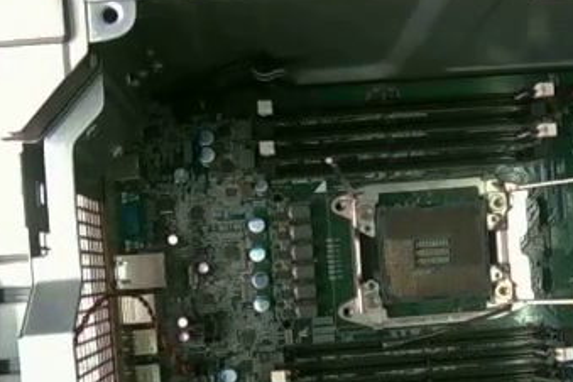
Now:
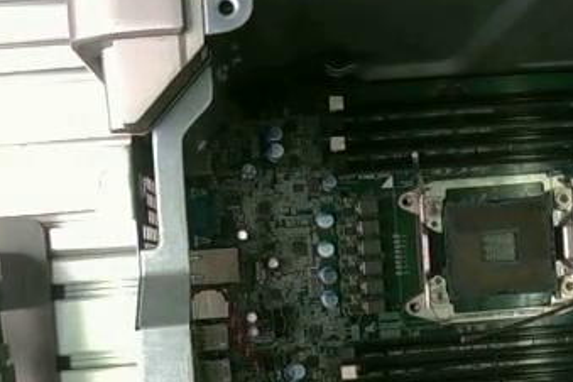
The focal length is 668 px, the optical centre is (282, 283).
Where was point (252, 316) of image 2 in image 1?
[183, 321]
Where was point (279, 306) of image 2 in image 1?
[212, 311]
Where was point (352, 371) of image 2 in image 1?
[282, 375]
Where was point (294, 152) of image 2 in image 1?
[227, 157]
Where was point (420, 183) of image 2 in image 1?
[349, 187]
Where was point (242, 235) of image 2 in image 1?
[172, 240]
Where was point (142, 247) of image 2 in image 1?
[37, 254]
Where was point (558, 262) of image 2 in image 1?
[492, 267]
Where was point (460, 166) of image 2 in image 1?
[394, 170]
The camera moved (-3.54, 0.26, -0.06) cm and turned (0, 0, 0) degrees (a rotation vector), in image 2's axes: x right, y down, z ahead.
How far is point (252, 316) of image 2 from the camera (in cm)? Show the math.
In image 1: (183, 321)
Lens distortion: small
Without the rotation = (183, 321) rotated by (0, 0, 0) degrees = (183, 321)
Shift in x = 183 - 252 = -69 px
Pixels from centre = 183 - 282 = -99 px
Depth = (focal length * move right - pixels from centre * move ahead) / shift = (668 * (-3.54) - (-99) * (-0.06)) / (-69) = (-2364.72 - 5.94) / (-69) = -2370.66 / (-69) = 34.4 cm
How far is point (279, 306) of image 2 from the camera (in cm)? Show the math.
In image 1: (212, 311)
Lens distortion: small
Without the rotation = (212, 311) rotated by (0, 0, 0) degrees = (212, 311)
Shift in x = 212 - 279 = -67 px
Pixels from centre = 212 - 282 = -70 px
Depth = (focal length * move right - pixels from centre * move ahead) / shift = (668 * (-3.54) - (-70) * (-0.06)) / (-67) = (-2364.72 - 4.2) / (-67) = -2368.92 / (-67) = 35.4 cm
